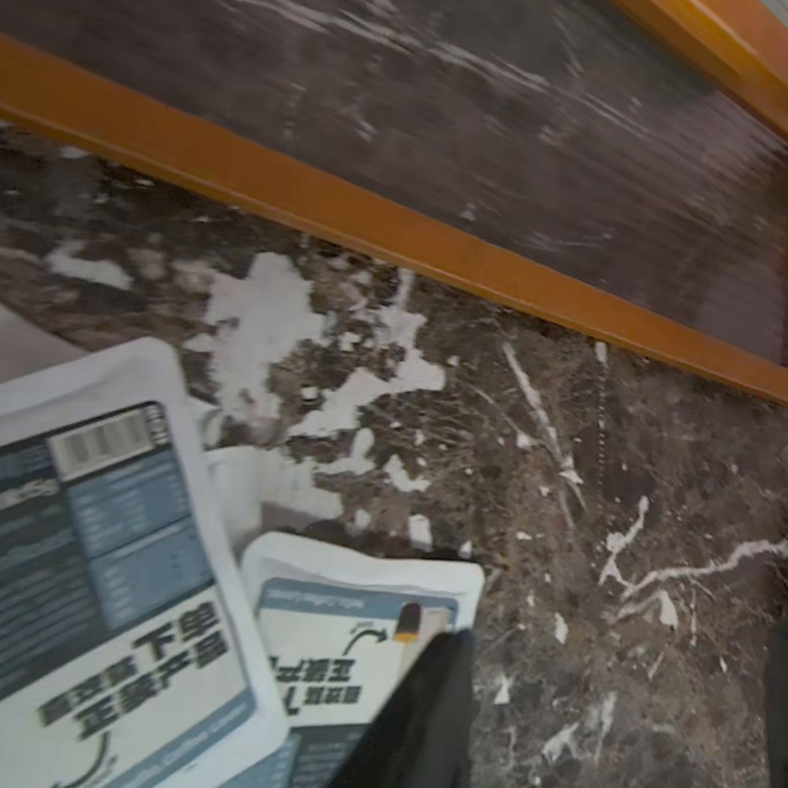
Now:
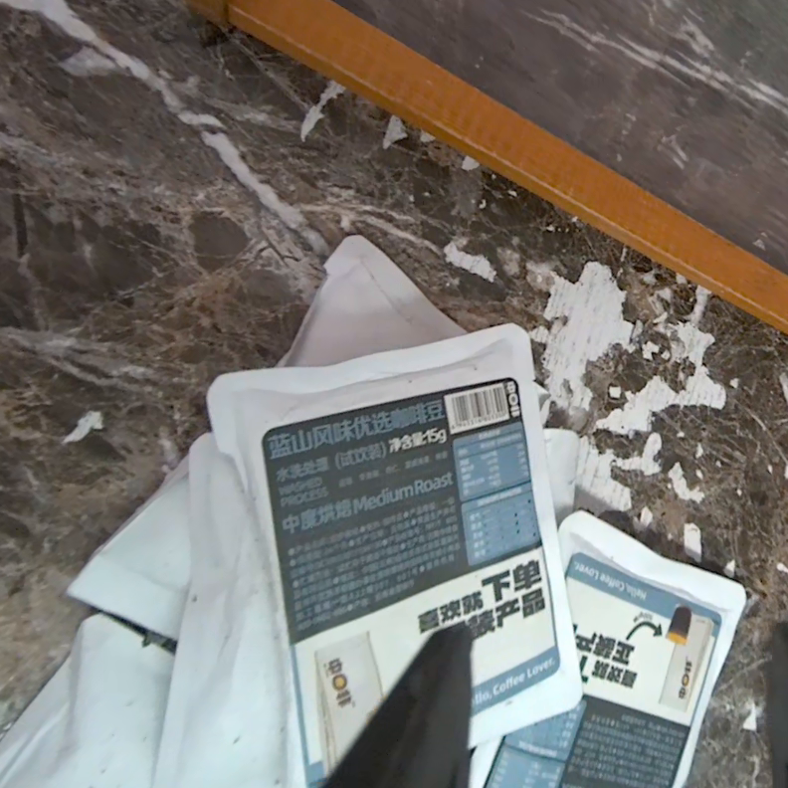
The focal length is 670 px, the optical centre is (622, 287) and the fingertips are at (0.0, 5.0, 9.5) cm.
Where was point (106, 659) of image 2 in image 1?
out of view
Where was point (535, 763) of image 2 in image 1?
out of view
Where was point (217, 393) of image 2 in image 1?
out of view
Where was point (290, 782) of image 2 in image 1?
out of view
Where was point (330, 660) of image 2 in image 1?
out of view
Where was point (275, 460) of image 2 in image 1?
out of view
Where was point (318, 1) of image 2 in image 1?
out of view
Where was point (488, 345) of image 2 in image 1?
[113, 368]
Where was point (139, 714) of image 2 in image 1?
out of view
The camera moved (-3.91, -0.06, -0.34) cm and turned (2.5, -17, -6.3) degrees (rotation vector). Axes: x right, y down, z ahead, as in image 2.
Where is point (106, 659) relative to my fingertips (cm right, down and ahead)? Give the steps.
In image 1: out of view, so can't triangulate
Estimated depth: about 18.5 cm
Right of the camera: about -14.3 cm
Down from the camera: about 9.7 cm
From the fingertips = (right, down, depth) - fingertips = (-14.3, 9.7, 18.5) - (0.0, 5.0, 9.5) = (-14.3, 4.7, 9.0) cm
Is that point where the fingertips would close? no
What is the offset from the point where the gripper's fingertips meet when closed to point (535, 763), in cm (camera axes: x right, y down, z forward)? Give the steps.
In image 1: out of view, so can't triangulate
Estimated depth: about 22.7 cm
Right of the camera: about -2.9 cm
Down from the camera: about 15.1 cm
From the fingertips = (right, down, depth) - fingertips = (-2.9, 15.1, 22.7) - (0.0, 5.0, 9.5) = (-2.9, 10.1, 13.2) cm
Is that point where the fingertips would close? no
